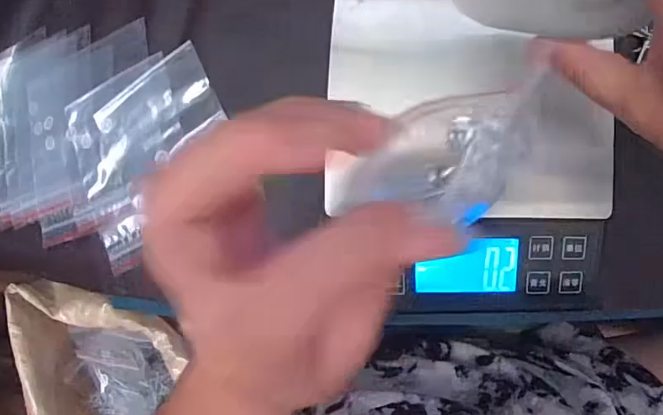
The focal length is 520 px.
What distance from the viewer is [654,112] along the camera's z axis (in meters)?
0.145

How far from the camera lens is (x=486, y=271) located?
0.289m

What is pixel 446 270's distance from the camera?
0.294 m

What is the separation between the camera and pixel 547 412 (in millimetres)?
300
